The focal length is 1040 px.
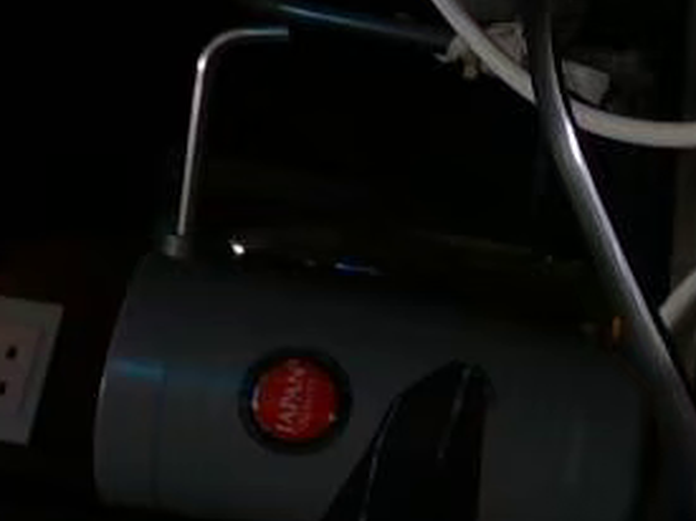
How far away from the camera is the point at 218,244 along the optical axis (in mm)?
514

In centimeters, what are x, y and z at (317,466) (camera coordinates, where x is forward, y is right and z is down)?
(44.4, -1.2, 8.8)

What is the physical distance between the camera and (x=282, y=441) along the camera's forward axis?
44.6 cm

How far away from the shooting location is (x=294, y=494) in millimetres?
447

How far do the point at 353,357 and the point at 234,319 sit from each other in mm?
54

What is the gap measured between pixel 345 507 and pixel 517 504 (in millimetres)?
370

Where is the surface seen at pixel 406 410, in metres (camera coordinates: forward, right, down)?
(0.098, 0.006, 0.014)

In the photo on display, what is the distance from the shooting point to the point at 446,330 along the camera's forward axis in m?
0.467

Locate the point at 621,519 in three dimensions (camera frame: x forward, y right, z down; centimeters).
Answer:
(42.9, 11.8, 11.3)

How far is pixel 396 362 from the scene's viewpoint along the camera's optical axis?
0.453 m

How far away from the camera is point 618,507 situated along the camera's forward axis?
42.8 centimetres

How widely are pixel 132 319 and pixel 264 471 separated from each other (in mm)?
87

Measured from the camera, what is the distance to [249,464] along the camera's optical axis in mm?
448

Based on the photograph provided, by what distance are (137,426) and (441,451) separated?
0.383 metres

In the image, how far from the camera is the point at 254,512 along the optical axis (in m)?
0.455

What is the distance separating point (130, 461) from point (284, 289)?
99 mm

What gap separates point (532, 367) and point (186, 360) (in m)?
0.149

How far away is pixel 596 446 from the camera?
43.0 centimetres
